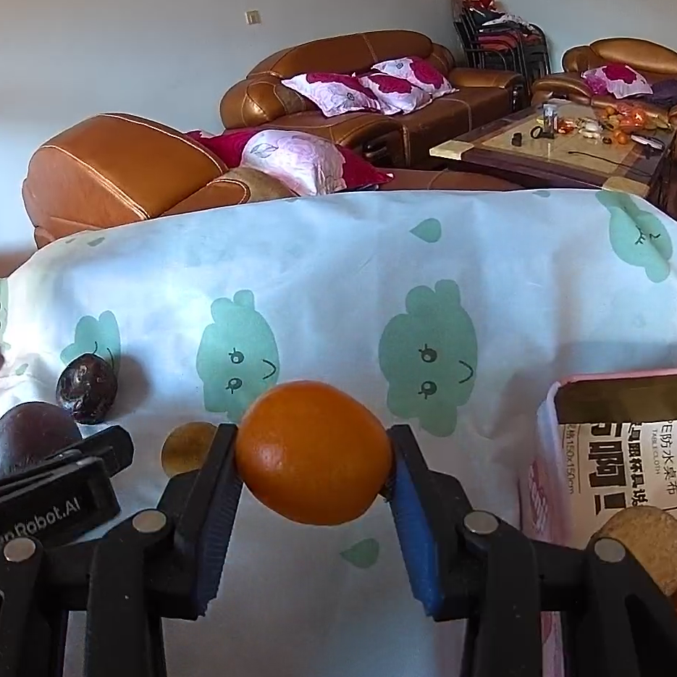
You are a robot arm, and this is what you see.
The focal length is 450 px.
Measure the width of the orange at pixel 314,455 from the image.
That'd be about 1.5 inches.
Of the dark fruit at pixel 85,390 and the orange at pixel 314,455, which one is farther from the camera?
The dark fruit, it's more distant.
